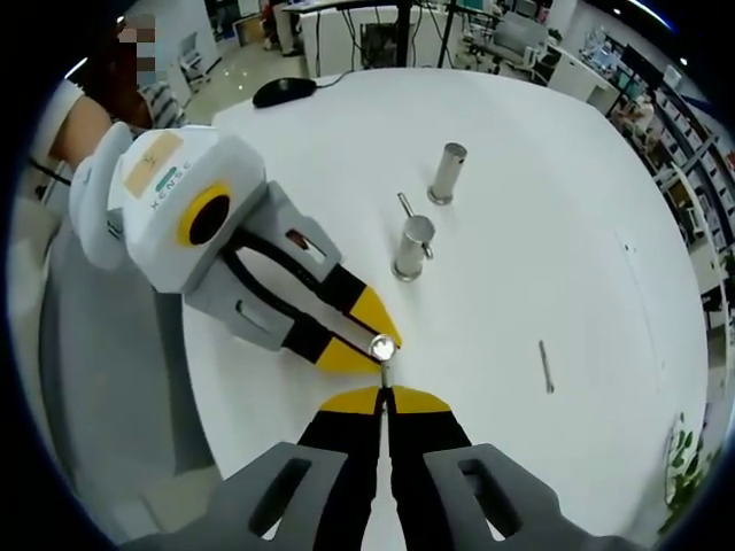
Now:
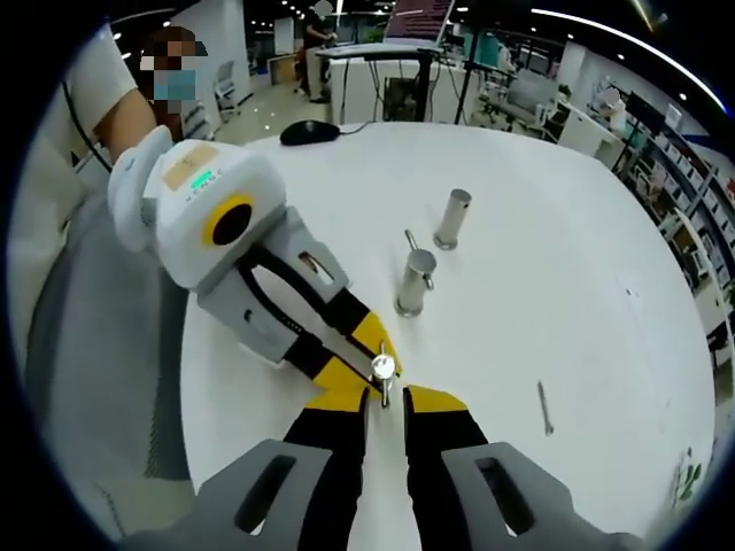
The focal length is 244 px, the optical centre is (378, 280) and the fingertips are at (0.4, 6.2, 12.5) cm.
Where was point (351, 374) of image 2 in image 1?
[352, 353]
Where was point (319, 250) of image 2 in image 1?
[308, 226]
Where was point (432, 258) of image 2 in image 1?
[430, 225]
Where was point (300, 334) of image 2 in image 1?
[296, 318]
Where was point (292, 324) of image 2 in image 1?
[286, 308]
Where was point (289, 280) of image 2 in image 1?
[279, 260]
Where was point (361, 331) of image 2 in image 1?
[358, 308]
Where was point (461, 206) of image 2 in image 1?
[456, 161]
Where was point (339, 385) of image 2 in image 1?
[342, 365]
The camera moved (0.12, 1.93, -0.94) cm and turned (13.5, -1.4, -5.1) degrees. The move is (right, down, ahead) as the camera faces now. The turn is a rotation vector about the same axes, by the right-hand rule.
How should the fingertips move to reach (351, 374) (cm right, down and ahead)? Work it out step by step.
In image 1: (352, 353)
Lens distortion: small
Corrected for the turn = (352, 353) rotated by (-13.5, 1.4, 5.1) degrees = (346, 419)
Shift in y = 419 - 374 = 45 px
Pixels from centre = 419 - 280 = 139 px
Depth = (focal length * move down - pixels from centre * move ahead) / shift = (244 * 1.93 - 139 * (-0.94)) / 45 = (470.92 - (-130.66)) / 45 = 601.58 / 45 = 13.4 cm
Right of the camera ~ -1.6 cm
Down from the camera ~ 5.5 cm
From the fingertips = (right, down, depth) - fingertips = (-1.6, 5.5, 13.4) - (0.4, 6.2, 12.5) = (-2.0, -0.7, 0.9) cm
Would closing now pinch that exact spot? maybe
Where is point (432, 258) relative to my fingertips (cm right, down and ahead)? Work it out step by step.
In image 1: (430, 225)
Lens distortion: small
Corrected for the turn = (430, 225) rotated by (-13.5, 1.4, 5.1) degrees = (437, 288)
Shift in y = 288 - 258 = 30 px
Pixels from centre = 288 - 280 = 8 px
Depth = (focal length * move down - pixels from centre * move ahead) / shift = (244 * 1.93 - 8 * (-0.94)) / 30 = (470.92 - (-7.52)) / 30 = 478.44 / 30 = 15.9 cm
Right of the camera = (x - centre x) * depth / focal length = (432 - 378) * 15.9 / 244 = 3.5 cm
Down from the camera = (y - centre y) * depth / focal length = (258 - 280) * 15.9 / 244 = -1.4 cm
From the fingertips = (right, down, depth) - fingertips = (3.5, -1.4, 15.9) - (0.4, 6.2, 12.5) = (3.1, -7.6, 3.4) cm
Would closing now pinch that exact spot? no
